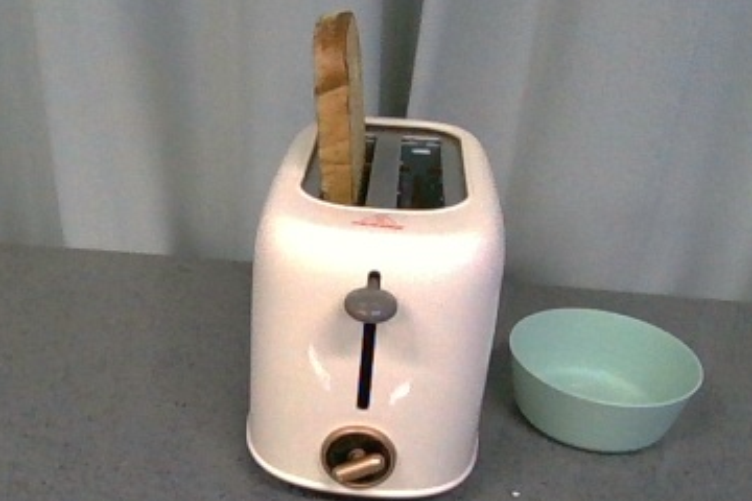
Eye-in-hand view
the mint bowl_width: 12 centimeters
